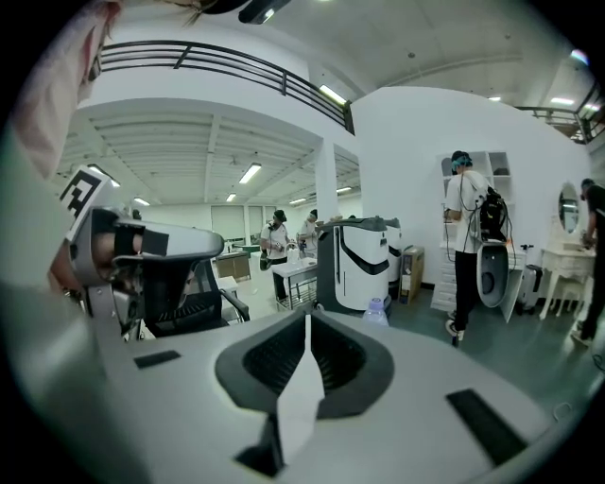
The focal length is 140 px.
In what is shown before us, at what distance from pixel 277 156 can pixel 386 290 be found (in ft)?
10.00

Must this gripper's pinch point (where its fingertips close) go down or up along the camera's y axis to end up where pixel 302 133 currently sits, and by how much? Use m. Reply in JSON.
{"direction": "up", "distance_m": 1.533}

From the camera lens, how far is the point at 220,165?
2.67 metres

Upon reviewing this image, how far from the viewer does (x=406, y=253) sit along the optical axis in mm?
1388

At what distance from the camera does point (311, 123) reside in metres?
1.68

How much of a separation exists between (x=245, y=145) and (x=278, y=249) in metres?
1.95

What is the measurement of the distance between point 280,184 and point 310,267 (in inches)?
141.04

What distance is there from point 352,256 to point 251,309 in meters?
1.85

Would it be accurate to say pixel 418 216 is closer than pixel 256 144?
Yes

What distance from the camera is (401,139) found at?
66.92 inches

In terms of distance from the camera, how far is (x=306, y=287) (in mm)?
2325

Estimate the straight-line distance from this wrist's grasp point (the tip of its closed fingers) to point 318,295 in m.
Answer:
1.52

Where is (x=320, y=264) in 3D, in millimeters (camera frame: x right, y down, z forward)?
(131, 246, 1467)

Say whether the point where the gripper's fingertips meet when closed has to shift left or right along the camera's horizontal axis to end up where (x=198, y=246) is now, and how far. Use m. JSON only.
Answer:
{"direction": "left", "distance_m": 0.101}

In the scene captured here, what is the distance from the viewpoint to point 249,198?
5.05 m

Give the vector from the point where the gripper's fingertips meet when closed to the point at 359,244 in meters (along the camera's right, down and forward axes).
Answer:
(0.431, -0.022, 1.033)

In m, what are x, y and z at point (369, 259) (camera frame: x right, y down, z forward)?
(0.503, 0.157, 1.123)

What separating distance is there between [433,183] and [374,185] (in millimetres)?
931

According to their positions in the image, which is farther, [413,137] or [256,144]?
[256,144]

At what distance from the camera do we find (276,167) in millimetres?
3294

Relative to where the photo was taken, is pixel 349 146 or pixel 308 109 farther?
pixel 349 146

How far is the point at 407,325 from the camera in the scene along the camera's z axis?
1091 mm

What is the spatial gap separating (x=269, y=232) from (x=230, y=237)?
3998mm

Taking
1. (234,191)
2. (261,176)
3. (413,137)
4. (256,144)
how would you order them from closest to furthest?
(413,137)
(256,144)
(261,176)
(234,191)

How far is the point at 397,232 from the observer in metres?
1.65

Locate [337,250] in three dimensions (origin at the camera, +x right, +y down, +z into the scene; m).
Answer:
(0.268, 0.085, 1.271)

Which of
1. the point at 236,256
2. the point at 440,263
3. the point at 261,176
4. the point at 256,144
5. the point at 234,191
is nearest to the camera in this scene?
the point at 440,263
